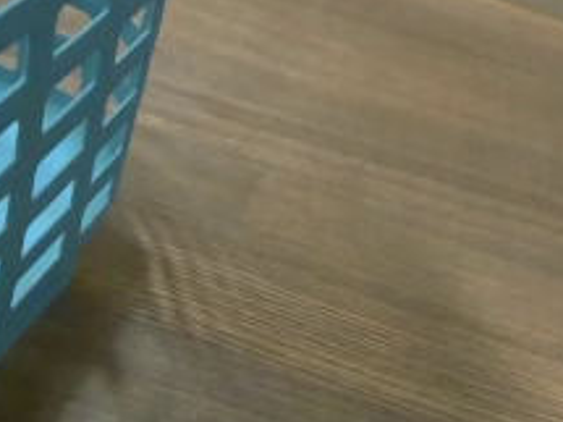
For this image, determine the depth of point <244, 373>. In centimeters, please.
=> Approx. 30.8cm.
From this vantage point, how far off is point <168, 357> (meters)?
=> Approx. 0.308m.
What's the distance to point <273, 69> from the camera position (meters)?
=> Approx. 0.461m.
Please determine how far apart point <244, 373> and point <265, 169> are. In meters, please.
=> Approx. 0.116m.
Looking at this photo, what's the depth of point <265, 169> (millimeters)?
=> Approx. 396mm.
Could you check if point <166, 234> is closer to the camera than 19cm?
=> Nope.
